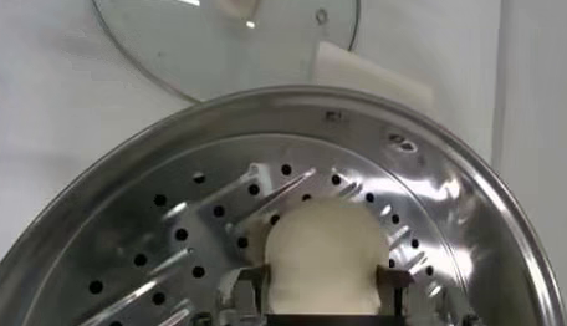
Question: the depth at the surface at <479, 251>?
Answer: 24.4cm

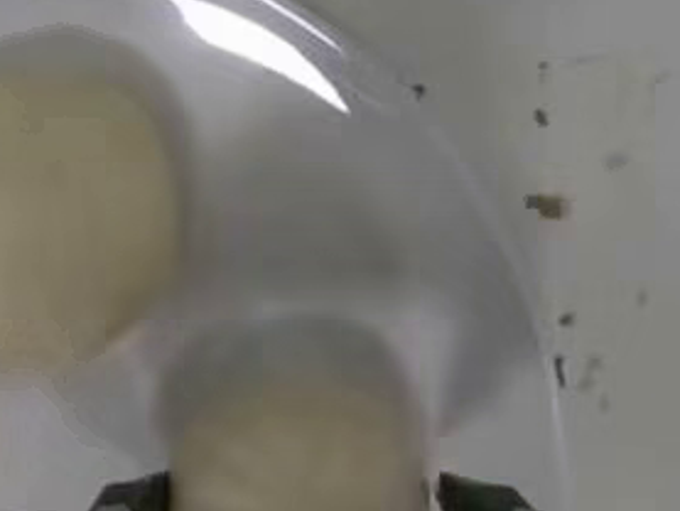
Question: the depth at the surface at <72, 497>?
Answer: 22.6cm

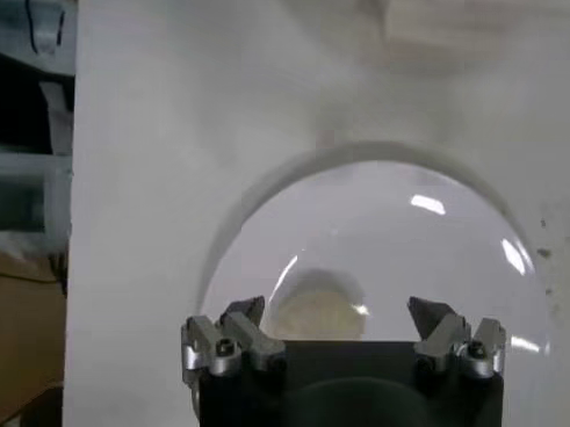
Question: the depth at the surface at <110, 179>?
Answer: 35.6cm

